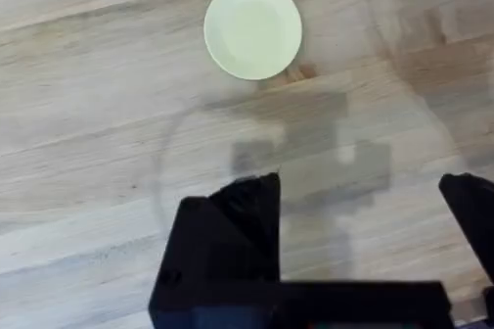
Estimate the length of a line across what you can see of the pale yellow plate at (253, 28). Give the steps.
True size ~ 11.7 cm
Edge pixels: (203, 31), (302, 31)
Apparent size = 302 - 203 = 99 px
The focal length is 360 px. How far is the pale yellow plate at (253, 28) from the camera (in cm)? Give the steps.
Distance from the camera = focal length * true size / apparent size = 360 * 11.7 / 99 = 42.5 cm
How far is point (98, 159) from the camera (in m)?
0.431
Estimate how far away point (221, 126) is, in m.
0.434
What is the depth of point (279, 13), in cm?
42.1
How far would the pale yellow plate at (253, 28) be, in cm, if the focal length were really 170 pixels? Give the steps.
Distance from the camera = focal length * true size / apparent size = 170 * 11.7 / 99 = 20.1 cm
